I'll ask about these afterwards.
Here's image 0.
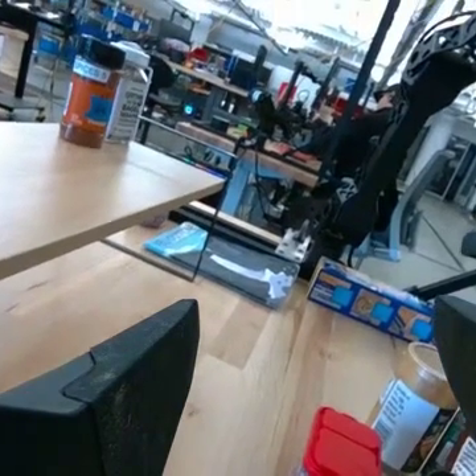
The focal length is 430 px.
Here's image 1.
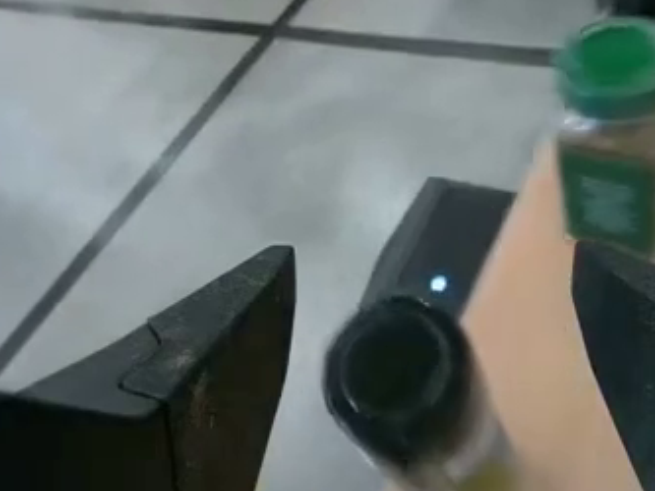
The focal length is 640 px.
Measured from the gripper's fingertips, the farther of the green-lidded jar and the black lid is the green-lidded jar.
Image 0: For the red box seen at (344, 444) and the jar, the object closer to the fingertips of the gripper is the red box.
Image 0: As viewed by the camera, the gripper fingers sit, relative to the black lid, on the right.
